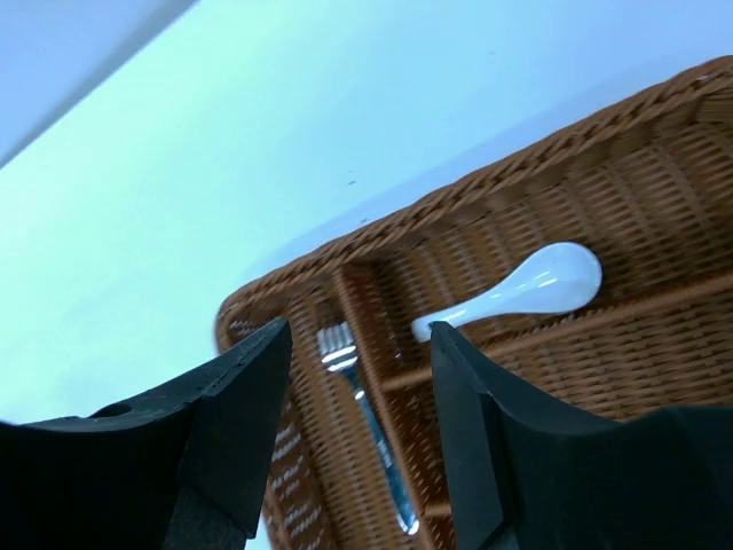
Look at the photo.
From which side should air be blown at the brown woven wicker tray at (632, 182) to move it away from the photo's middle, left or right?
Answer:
Left.
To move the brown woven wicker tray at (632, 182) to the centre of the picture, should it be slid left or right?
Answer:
Left.
